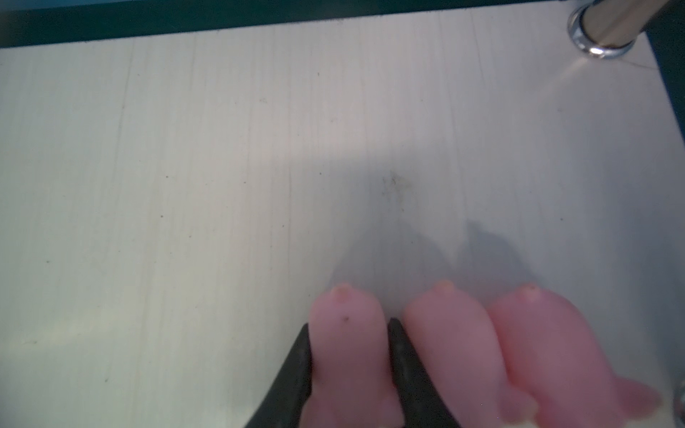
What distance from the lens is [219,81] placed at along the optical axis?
12.1 cm

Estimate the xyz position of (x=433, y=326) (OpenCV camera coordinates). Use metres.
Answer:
(0.031, 0.035, 0.083)

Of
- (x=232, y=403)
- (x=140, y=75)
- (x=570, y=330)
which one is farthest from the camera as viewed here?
(x=140, y=75)

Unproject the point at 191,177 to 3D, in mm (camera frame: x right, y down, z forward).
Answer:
(-71, -17, 114)

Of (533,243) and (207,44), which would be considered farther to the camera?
(207,44)

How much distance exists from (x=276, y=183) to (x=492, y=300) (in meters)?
0.10

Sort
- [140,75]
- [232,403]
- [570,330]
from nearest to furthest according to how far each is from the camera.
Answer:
[570,330]
[232,403]
[140,75]

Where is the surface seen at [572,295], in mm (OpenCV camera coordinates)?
(93, 31, 98)

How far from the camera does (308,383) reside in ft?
0.26

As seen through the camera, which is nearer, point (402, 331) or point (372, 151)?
point (402, 331)

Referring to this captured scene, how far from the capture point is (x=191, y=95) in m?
0.12

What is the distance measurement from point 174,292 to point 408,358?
9.8cm

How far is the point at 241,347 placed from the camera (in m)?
0.10

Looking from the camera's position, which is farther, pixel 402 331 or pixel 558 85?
pixel 558 85

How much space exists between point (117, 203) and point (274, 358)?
0.325 feet

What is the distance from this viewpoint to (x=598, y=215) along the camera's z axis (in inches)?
4.02

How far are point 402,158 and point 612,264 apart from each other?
94 millimetres

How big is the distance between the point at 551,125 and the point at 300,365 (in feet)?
0.46

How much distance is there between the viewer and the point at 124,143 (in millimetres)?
118

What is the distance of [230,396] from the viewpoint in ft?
0.33

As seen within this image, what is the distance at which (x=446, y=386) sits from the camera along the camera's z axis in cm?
7.6

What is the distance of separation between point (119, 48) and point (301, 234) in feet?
0.46

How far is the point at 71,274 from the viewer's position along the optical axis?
110 millimetres
